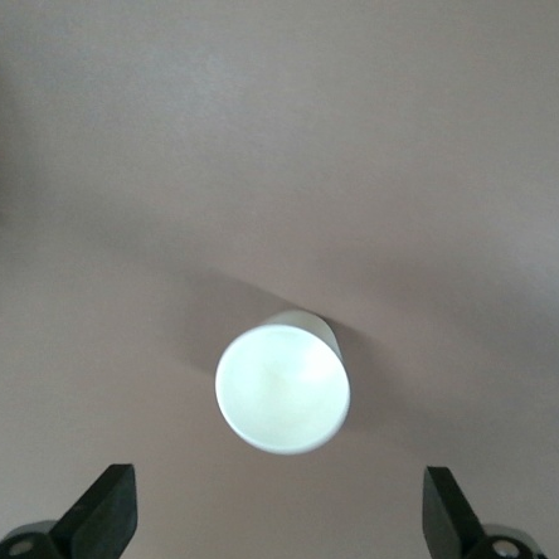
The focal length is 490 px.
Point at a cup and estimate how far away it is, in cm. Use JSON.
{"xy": [281, 388], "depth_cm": 29.7}
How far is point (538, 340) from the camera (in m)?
0.346
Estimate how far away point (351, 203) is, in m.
0.331
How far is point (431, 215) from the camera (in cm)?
33.0
